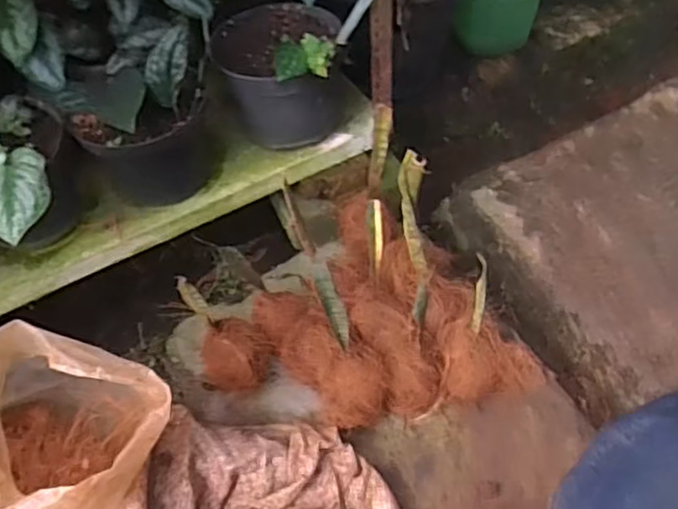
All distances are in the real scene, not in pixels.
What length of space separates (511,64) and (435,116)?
190mm

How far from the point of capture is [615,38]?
138.2 centimetres

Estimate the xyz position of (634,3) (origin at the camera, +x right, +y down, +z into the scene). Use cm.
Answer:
(60.4, -49.3, 135.2)

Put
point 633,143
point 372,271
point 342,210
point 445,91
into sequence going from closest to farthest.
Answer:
point 372,271 < point 342,210 < point 633,143 < point 445,91

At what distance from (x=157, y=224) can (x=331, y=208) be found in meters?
0.255

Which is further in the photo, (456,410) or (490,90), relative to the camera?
(490,90)

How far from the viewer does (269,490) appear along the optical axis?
2.430ft

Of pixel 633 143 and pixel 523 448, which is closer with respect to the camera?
pixel 523 448

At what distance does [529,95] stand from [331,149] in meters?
0.588

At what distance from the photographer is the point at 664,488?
0.969 feet

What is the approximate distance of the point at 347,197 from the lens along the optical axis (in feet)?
3.238

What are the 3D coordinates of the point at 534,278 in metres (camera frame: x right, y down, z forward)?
(0.312, 0.043, 1.000)

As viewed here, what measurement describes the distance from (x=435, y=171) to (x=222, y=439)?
0.782m

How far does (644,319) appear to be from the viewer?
0.939m

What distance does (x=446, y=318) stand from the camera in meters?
0.858

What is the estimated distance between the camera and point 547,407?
84.2 centimetres

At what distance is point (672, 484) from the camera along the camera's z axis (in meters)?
0.292

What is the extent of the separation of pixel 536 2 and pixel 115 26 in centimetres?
79.3

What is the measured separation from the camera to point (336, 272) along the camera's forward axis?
2.876 ft

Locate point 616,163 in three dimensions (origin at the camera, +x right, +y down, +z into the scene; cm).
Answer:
(49.5, -15.3, 114.3)

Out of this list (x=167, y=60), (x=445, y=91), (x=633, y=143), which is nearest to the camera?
(x=167, y=60)

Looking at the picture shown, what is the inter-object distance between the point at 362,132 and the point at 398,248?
186 millimetres
